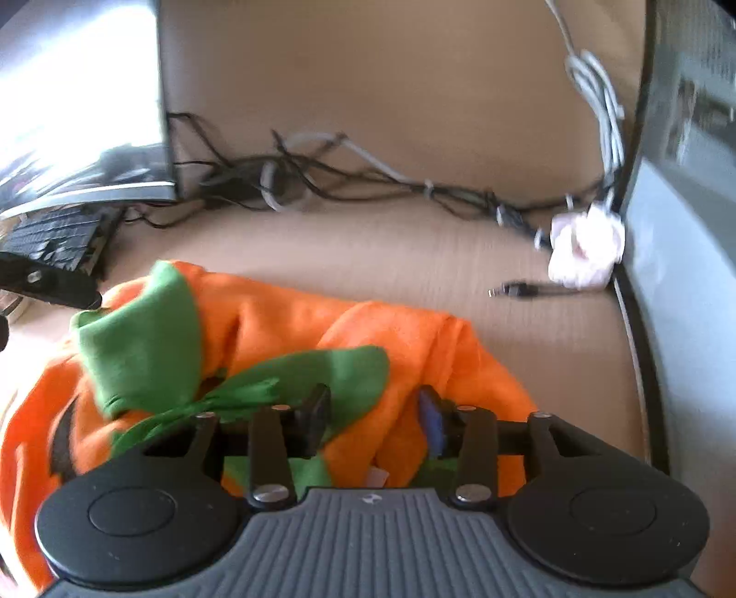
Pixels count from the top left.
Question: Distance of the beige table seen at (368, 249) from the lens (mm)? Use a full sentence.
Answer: In camera coordinates, the beige table seen at (368, 249) has a depth of 322 mm.

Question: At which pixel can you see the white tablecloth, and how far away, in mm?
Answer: I can't find the white tablecloth in this picture.

